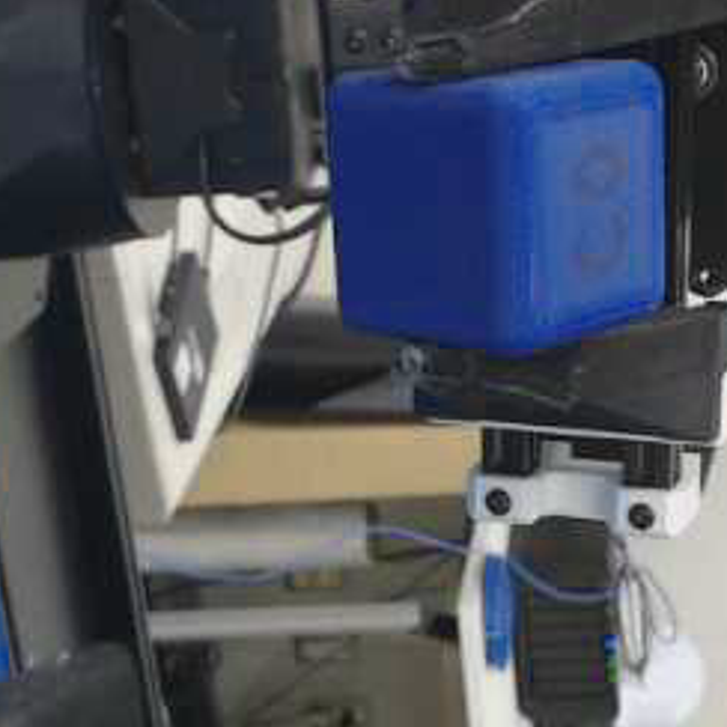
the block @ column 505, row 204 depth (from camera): 0.283m
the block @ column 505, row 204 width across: 0.052m
